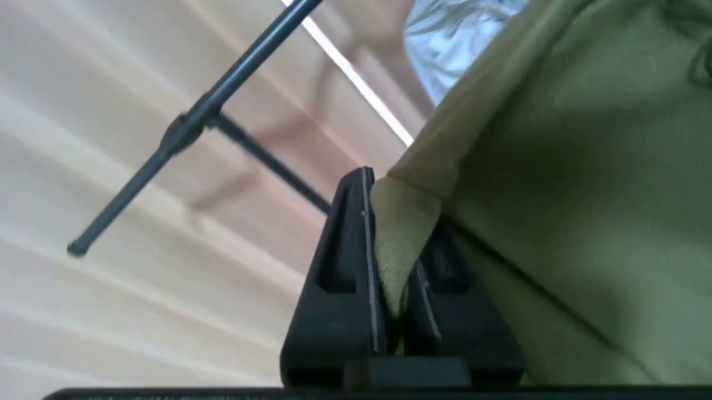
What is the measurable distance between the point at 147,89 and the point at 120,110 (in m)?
0.063

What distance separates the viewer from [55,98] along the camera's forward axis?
0.560 m

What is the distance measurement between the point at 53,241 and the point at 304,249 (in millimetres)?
500

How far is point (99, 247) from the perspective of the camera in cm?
74.5

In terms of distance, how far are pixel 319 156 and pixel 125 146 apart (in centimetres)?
35.0

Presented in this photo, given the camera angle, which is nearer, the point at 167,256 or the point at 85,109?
the point at 85,109

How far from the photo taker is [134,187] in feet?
1.626

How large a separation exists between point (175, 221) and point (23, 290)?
34.6cm

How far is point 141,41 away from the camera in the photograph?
53.8cm

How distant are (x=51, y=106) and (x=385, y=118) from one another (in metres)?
0.545

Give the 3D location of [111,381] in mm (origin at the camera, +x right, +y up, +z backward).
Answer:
(-632, -485, -970)

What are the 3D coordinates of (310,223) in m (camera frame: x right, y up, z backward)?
(-0.090, -0.055, -0.867)

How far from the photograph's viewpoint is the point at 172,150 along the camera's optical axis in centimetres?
47.0

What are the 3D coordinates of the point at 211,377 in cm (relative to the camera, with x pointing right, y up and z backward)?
(-40.1, -52.0, -106.5)

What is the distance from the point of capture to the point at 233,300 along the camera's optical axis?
929 mm

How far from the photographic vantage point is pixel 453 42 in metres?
0.555

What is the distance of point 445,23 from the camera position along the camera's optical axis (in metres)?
0.539

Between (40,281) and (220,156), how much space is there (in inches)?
18.61

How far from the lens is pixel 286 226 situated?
0.833m

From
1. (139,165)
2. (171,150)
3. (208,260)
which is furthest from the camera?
(208,260)

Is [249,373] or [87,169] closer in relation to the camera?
[87,169]

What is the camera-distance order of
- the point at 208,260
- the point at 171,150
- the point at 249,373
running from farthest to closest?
the point at 249,373, the point at 208,260, the point at 171,150

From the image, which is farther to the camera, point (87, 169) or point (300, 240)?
point (300, 240)
